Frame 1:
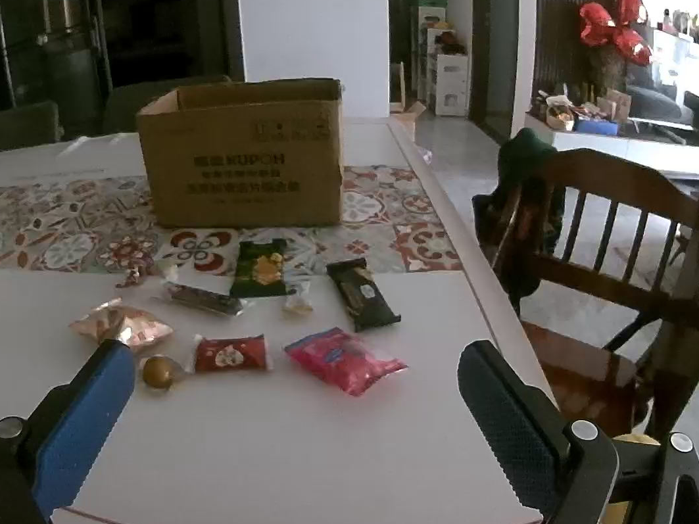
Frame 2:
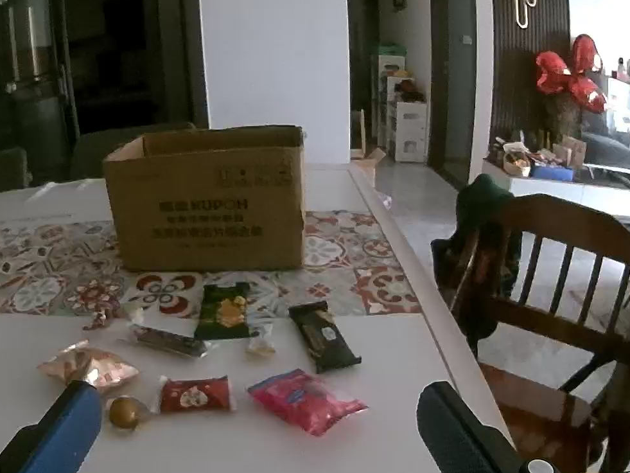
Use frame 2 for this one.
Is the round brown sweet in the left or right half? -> Left.
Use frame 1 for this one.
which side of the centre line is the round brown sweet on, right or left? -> Left.
